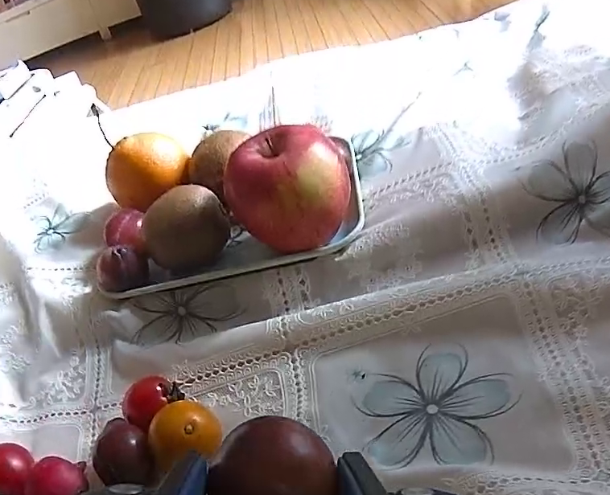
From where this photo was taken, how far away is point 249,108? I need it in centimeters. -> About 59.2 cm.
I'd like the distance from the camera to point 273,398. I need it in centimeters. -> About 32.2 cm.
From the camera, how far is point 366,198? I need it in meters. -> About 0.411 m.
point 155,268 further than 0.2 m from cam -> Yep.
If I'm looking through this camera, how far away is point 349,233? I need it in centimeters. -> About 38.3 cm.
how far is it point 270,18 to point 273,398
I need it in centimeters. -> About 220.5 cm.
